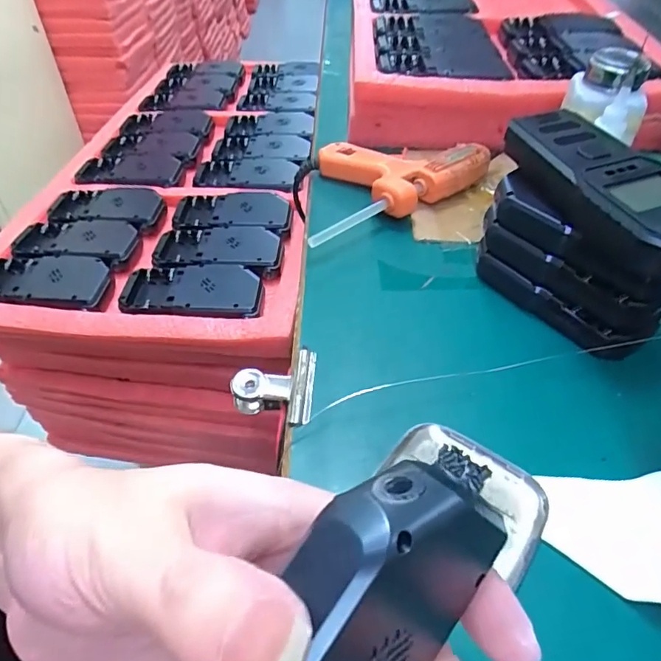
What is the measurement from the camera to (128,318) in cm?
40.7

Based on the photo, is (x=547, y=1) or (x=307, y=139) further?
(x=547, y=1)

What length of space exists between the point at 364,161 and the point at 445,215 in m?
0.082

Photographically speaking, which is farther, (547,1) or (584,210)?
(547,1)

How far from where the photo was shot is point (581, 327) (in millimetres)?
300

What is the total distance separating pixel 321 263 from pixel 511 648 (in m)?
0.265

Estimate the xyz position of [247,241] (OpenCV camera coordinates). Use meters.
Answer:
(-0.077, -0.082, 0.471)

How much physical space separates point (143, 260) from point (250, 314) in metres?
0.147

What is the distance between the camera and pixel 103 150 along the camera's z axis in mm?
606

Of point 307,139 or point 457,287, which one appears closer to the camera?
point 457,287

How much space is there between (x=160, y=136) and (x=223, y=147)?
0.082 m

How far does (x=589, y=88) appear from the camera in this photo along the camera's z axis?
1.234 ft

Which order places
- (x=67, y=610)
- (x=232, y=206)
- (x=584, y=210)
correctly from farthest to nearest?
(x=232, y=206) > (x=584, y=210) > (x=67, y=610)

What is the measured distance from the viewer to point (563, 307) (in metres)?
0.306

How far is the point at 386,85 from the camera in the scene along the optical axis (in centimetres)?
44.0

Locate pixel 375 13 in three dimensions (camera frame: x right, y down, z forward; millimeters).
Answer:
(52, -363, 584)

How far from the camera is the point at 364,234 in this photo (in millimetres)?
381

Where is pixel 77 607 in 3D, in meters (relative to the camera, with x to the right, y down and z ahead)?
(-0.063, 0.069, 0.127)

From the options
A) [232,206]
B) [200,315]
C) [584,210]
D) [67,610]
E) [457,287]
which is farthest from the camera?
[232,206]

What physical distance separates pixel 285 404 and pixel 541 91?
1.181 ft

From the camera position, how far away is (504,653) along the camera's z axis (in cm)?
13.3

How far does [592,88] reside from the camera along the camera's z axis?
37.4 centimetres

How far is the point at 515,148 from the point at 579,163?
4.4 centimetres
